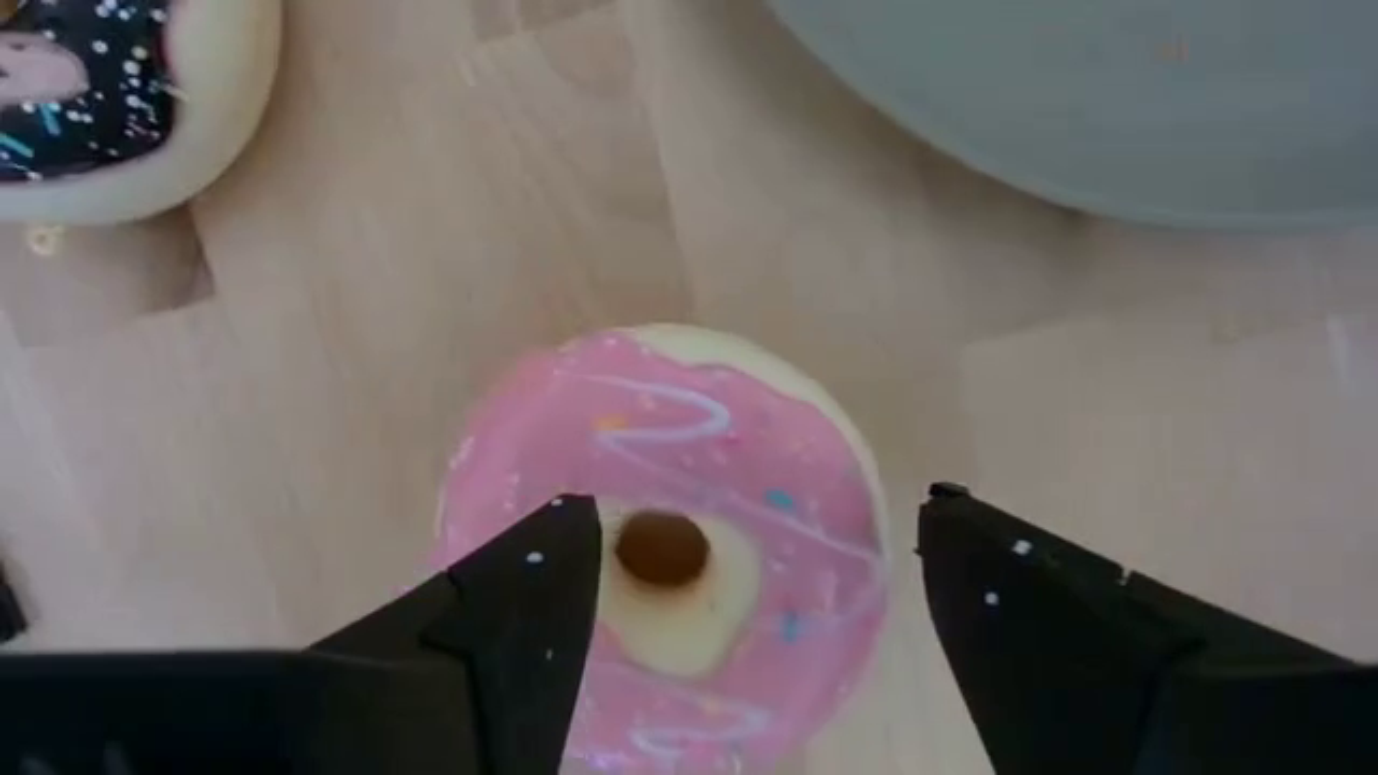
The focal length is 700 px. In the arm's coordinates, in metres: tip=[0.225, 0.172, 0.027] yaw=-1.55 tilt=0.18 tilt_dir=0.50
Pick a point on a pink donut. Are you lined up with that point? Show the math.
Pink donut: at (657, 418)
Spot straight below the gripper: (760, 501)
Gap right in the image ≈ -0.017 m
Gap up in the image ≈ 0.014 m
Image right, in the arm's axes = (cos(yaw), sin(yaw)) = (cos(-1.55), sin(-1.55)) = (0.021, -1.000)
Image up, in the arm's axes = (-sin(yaw), cos(yaw)) = (1.000, 0.021)
Move = gap right · image right + gap up · image up = -0.017 · (0.021, -1.000) + 0.014 · (1.000, 0.021) = (0.014, 0.017) m
Target = tip + move = (0.225, 0.172) + (0.014, 0.017) = (0.239, 0.189) m
Length of the move = √(0.014² + 0.017²) = 0.022 m
Lined up (within 0.02 m)? 0.022 ≥ 0.02, so no
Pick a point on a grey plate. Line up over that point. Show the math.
Grey plate: at (1165, 110)
Spot straight below the gripper: (760, 501)
Gap right in the image ≈ 0.064 m
Gap up in the image ≈ 0.063 m
Image right, in the arm's axes = (cos(yaw), sin(yaw)) = (cos(-1.55), sin(-1.55)) = (0.021, -1.000)
Image up, in the arm's axes = (-sin(yaw), cos(yaw)) = (1.000, 0.021)
Move = gap right · image right + gap up · image up = 0.064 · (0.021, -1.000) + 0.063 · (1.000, 0.021) = (0.064, -0.063) m
Target = tip + move = (0.225, 0.172) + (0.064, -0.063) = (0.289, 0.109) m
Length of the move = √(0.064² + (-0.063)²) = 0.090 m
Already lined up (within 0.02 m)? 0.090 ≥ 0.02, so no
